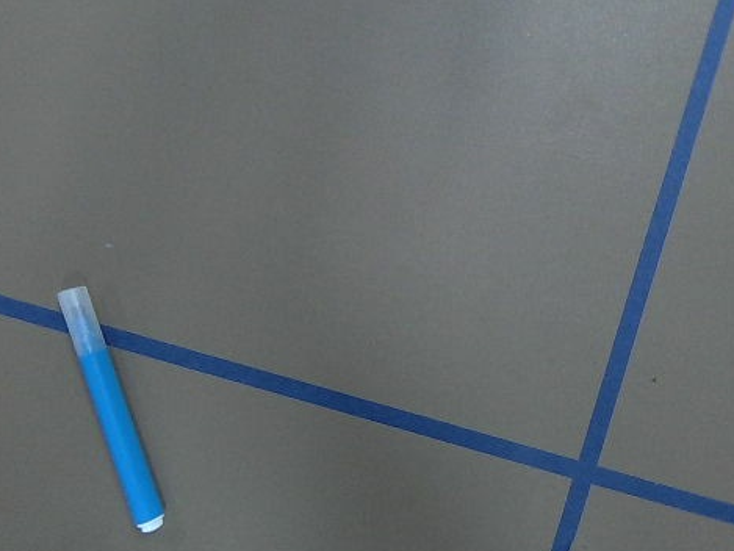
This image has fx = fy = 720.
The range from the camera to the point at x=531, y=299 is 38cm.
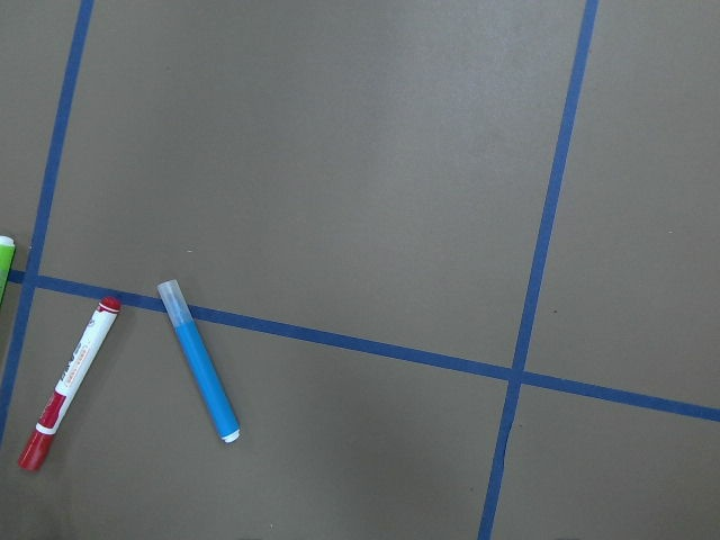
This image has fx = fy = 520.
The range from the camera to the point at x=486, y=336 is 42cm.
